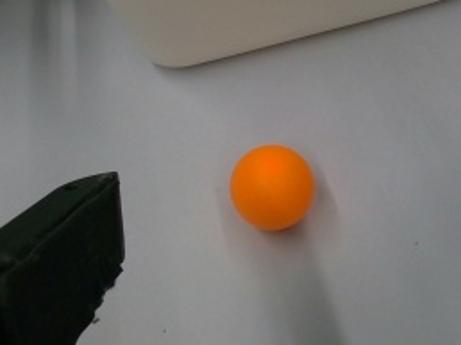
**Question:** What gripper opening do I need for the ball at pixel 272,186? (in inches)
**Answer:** around 1.5 inches

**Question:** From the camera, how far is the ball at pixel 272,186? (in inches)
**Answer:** around 6.7 inches

